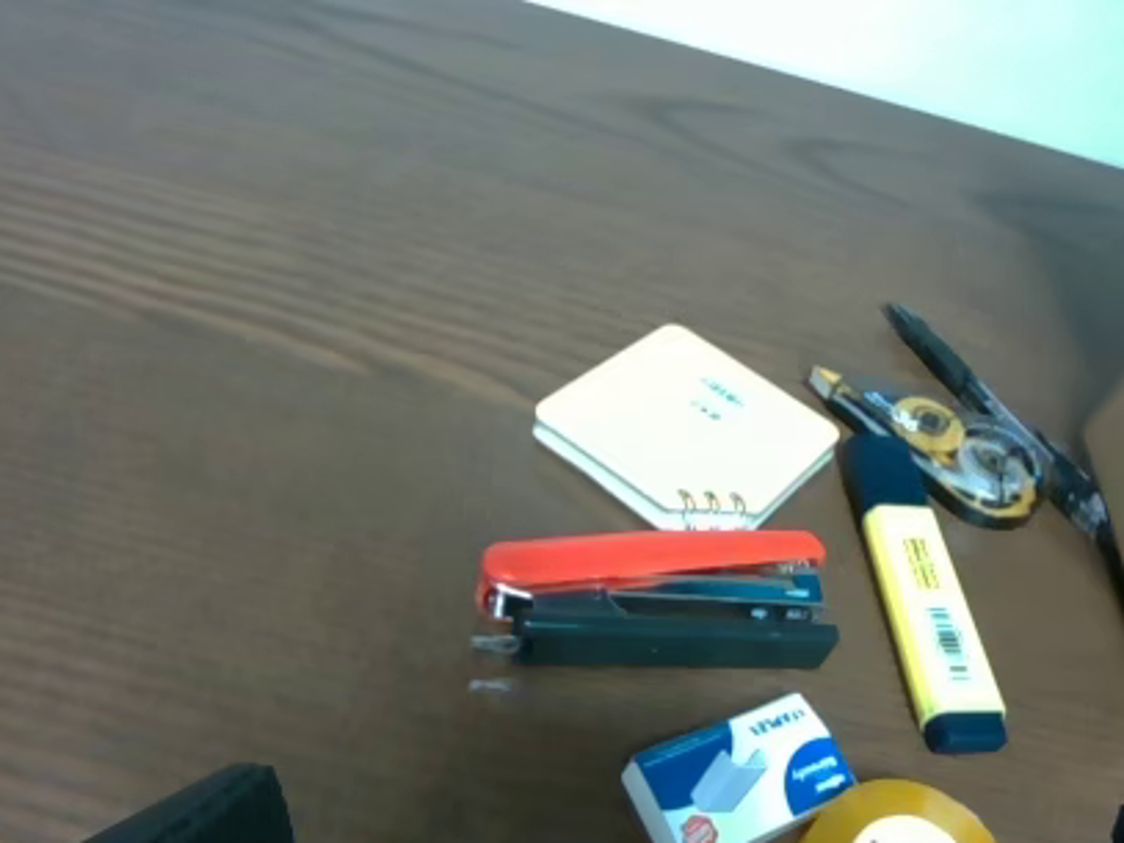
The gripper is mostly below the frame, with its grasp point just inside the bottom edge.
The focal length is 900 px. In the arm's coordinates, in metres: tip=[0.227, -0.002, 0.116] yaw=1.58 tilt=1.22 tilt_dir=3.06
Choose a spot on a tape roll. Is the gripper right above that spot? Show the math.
Tape roll: pixel (893, 819)
Spot straight below the gripper: below the picture
Gap right in the picture ≈ 0.078 m
Gap up in the picture ≈ 0.053 m
Picture right, in the arm's axes = (cos(yaw), sin(yaw)) = (cos(1.58), sin(1.58)) = (-0.009, 1.000)
Picture up, in the arm's axes = (-sin(yaw), cos(yaw)) = (-1.000, -0.009)
Move = gap right × picture right + gap up × picture up = 0.078 × (-0.009, 1.000) + 0.053 × (-1.000, -0.009) = (-0.054, 0.078) m
Goal = tip + move = (0.227, -0.002) + (-0.054, 0.078) = (0.173, 0.076) m
Distance to move = √((-0.054)² + 0.078²) = 0.095 m
Lined up (within 0.02 m)? 0.095 ≥ 0.02, so no
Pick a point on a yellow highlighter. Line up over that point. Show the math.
Yellow highlighter: pixel (959, 708)
Spot straight below the gripper: below the picture
Gap right in the picture ≈ 0.105 m
Gap up in the picture ≈ 0.089 m
Picture right, in the arm's axes = (cos(yaw), sin(yaw)) = (cos(1.58), sin(1.58)) = (-0.009, 1.000)
Picture up, in the arm's axes = (-sin(yaw), cos(yaw)) = (-1.000, -0.009)
Move = gap right × picture right + gap up × picture up = 0.105 × (-0.009, 1.000) + 0.089 × (-1.000, -0.009) = (-0.090, 0.104) m
Goal = tip + move = (0.227, -0.002) + (-0.090, 0.104) = (0.137, 0.102) m
Distance to move = √((-0.090)² + 0.104²) = 0.138 m
Already lined up (within 0.02 m)? 0.138 ≥ 0.02, so no
